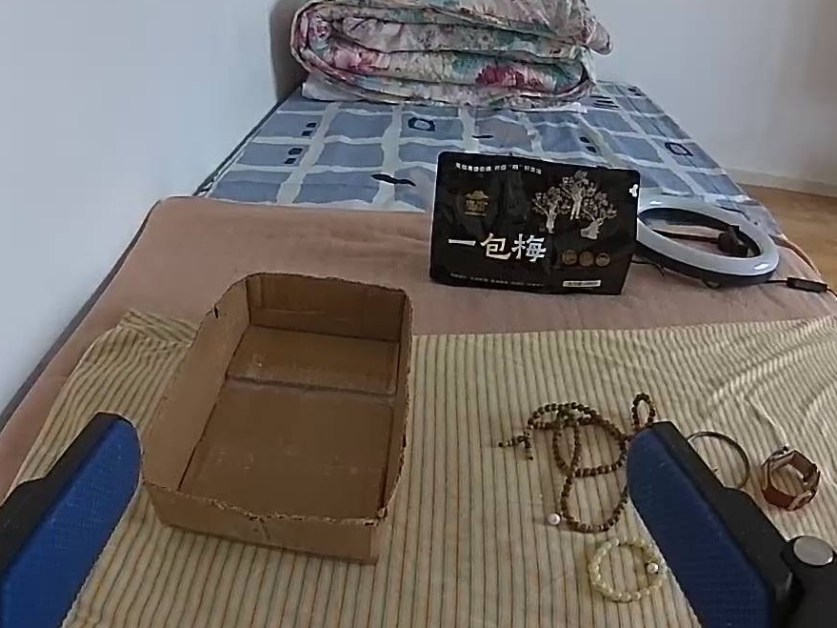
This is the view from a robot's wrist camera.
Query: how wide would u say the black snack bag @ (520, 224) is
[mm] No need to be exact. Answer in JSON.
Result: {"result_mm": 146}
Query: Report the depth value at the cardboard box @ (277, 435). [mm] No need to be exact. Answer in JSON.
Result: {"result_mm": 460}
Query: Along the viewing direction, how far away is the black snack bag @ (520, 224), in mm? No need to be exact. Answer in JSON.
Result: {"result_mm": 640}
